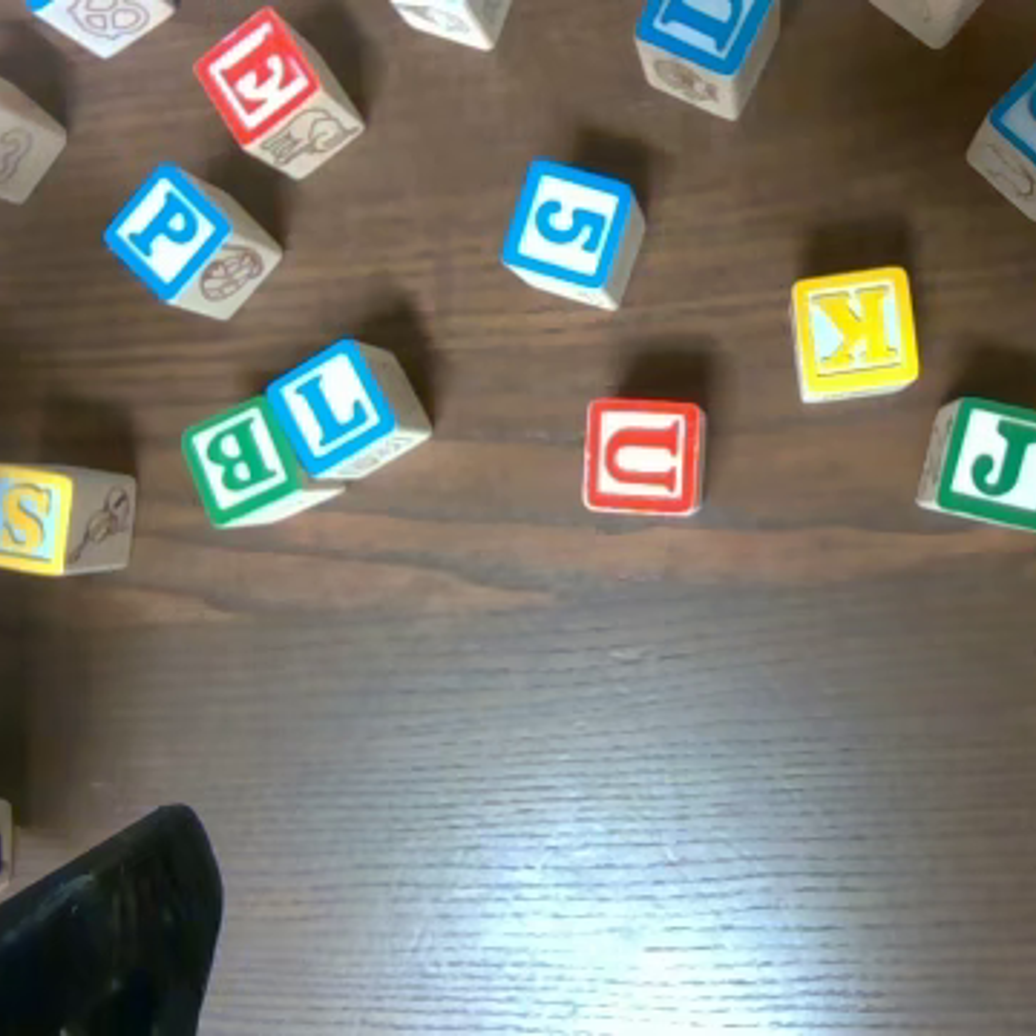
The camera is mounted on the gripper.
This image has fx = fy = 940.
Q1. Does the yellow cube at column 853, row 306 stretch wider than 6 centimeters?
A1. No

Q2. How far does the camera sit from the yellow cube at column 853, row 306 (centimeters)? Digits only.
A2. 24

